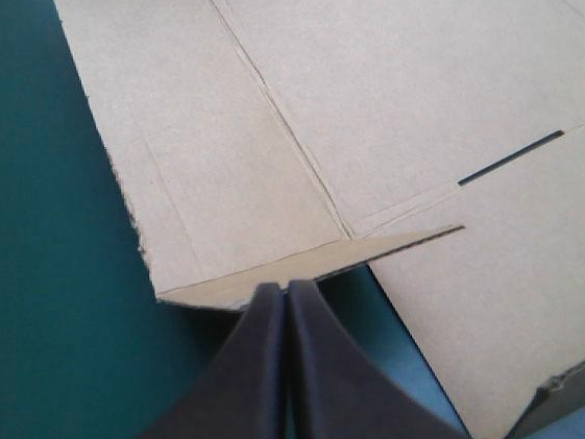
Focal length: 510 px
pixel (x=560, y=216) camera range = 25 centimeters
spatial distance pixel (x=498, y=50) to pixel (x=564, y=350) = 17 centimeters
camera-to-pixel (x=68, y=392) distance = 25 centimeters
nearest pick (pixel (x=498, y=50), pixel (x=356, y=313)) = Pixel (x=356, y=313)
